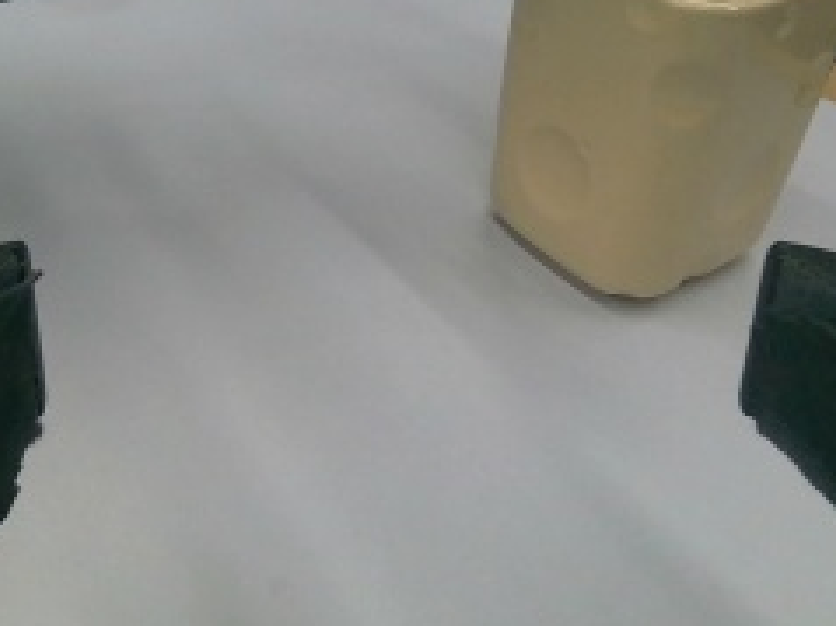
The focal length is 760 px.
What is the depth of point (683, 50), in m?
0.205
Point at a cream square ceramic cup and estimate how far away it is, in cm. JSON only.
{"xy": [669, 54], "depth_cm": 20.7}
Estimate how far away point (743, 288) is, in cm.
27.2
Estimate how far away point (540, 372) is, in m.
0.241
